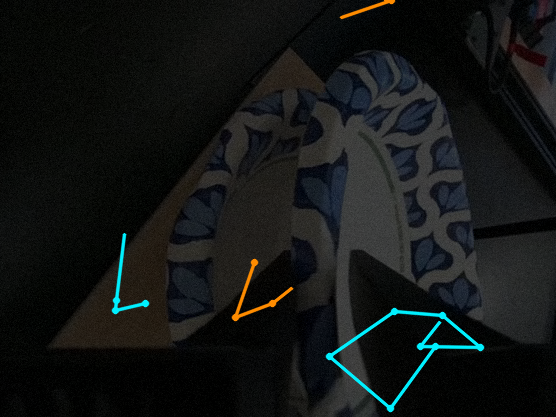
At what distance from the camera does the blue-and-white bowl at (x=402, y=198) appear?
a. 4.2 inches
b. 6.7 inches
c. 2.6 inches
b

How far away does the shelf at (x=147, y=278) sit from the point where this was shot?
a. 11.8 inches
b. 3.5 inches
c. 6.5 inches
c

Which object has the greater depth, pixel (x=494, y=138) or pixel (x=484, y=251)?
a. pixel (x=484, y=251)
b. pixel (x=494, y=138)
b

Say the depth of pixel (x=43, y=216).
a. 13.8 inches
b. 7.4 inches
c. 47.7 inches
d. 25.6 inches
b

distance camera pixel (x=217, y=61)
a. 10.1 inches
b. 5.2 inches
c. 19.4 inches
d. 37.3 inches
a

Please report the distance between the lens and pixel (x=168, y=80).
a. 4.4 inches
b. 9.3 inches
b

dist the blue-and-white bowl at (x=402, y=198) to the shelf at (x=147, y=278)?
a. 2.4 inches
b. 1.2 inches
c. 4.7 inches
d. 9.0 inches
c

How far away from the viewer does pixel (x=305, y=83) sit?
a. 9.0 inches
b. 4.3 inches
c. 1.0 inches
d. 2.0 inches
a

